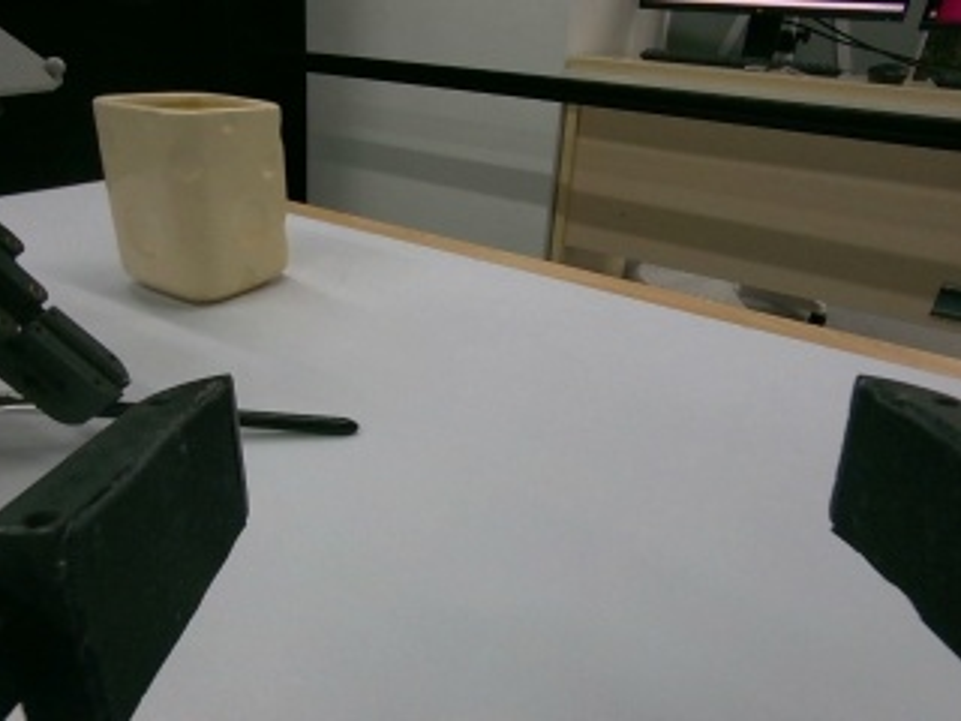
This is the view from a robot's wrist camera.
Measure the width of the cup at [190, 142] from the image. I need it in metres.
0.097 m.
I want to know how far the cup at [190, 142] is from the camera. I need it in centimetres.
34.0 cm.
